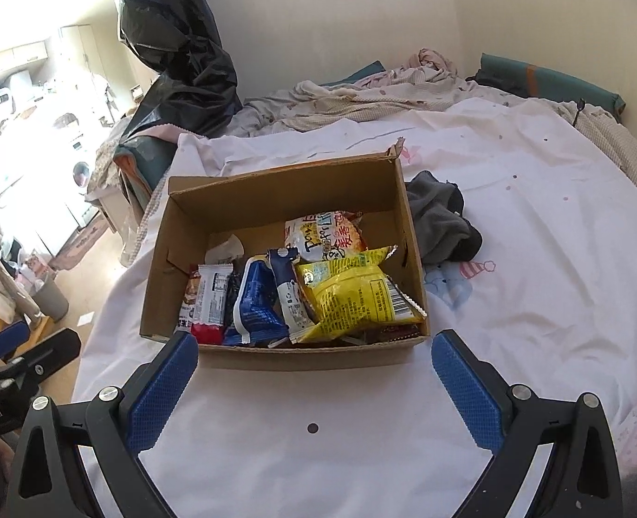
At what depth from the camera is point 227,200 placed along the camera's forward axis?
1.118ft

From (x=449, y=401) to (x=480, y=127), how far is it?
68.8cm

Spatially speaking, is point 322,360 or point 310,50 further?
point 310,50

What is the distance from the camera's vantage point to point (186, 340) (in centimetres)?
10.0

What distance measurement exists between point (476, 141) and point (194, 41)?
3.397 feet

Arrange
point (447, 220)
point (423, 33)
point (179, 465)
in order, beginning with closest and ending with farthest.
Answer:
point (179, 465) → point (447, 220) → point (423, 33)

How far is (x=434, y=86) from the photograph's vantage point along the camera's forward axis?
2.956 ft

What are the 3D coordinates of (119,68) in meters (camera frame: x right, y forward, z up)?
(-2.393, 2.219, 2.269)

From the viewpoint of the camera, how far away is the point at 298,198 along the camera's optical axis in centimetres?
34.0

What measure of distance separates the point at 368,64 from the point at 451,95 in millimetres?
857

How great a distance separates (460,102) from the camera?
783mm

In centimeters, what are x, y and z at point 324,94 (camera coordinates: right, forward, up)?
(2.7, 106.8, 69.6)

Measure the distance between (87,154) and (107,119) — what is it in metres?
0.486

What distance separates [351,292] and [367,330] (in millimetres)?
36

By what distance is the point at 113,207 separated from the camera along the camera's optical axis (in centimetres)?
83.1

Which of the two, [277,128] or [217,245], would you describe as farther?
[277,128]

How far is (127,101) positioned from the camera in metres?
2.507

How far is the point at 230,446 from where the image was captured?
230mm

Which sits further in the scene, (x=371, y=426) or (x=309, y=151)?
(x=309, y=151)

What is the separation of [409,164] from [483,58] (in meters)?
1.243

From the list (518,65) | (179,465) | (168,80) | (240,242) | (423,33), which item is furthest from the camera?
(423,33)

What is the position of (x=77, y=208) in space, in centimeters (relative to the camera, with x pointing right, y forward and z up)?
(-236.6, 204.0, 47.5)

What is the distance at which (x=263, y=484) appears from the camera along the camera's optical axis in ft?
0.643
